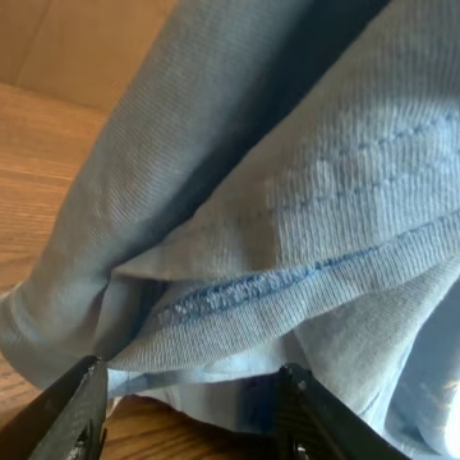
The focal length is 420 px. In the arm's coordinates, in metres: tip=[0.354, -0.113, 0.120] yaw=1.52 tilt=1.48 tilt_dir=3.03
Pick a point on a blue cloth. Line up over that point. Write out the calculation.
Blue cloth: at (348, 141)
Going straight down, the gripper lands at: (190, 378)
Gap right in the image ~ -0.011 m, ignoring height (the point only appears right of the landing spot because of the viewpoint)
Gap up in the image ~ -0.002 m
Image right, in the arm's axes = (cos(yaw), sin(yaw)) = (cos(1.52), sin(1.52)) = (0.051, 0.999)
Image up, in the arm's axes = (-sin(yaw), cos(yaw)) = (-0.999, 0.051)
Move = gap right * image right + gap up * image up = -0.011 * (0.051, 0.999) + (-0.002) * (-0.999, 0.051) = (0.001, -0.011) m
Goal = tip + move = (0.354, -0.113) + (0.001, -0.011) = (0.355, -0.124) m
Distance to move = sqrt(0.001**2 + (-0.011)**2) = 0.011 m
Lined up already (within 0.02 m)? 0.011 < 0.02, so yes
